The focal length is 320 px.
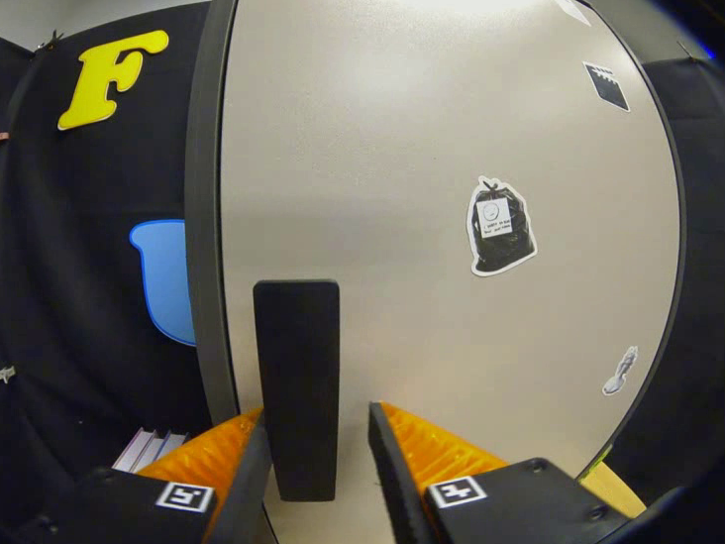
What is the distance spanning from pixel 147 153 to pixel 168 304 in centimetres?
36.4

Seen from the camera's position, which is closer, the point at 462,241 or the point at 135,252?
the point at 462,241

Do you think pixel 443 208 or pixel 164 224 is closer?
pixel 443 208

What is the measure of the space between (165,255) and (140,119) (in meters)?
0.350

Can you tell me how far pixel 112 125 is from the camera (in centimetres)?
47.0

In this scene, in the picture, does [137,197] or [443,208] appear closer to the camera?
[443,208]

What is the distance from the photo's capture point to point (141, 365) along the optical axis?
557mm

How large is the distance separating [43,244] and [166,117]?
424 millimetres

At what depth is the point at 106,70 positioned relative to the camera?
1.387 feet

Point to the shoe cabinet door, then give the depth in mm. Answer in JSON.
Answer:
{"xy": [441, 197], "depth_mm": 153}

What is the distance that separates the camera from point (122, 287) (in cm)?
53.5

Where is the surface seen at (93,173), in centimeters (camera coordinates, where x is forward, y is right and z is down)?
(47.8, -55.6, -24.2)

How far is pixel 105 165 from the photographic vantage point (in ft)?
1.590

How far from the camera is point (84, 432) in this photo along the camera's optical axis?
1.645ft

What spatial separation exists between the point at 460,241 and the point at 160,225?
59.2cm

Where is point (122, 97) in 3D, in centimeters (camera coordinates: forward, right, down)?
(46.1, -50.8, -44.7)

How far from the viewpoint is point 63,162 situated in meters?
0.442

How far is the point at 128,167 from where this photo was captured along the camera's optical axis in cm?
50.4
